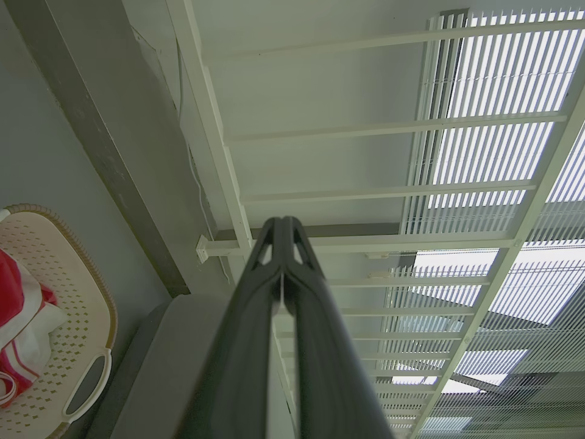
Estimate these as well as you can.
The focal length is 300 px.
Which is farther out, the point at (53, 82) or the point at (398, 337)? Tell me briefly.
Farther: the point at (398, 337)
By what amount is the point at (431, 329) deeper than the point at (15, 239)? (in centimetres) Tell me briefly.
94.9cm more distance.
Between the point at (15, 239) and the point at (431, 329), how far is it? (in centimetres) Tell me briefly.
Estimated: 142.1cm.
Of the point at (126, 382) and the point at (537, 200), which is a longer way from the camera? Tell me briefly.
The point at (537, 200) is more distant.
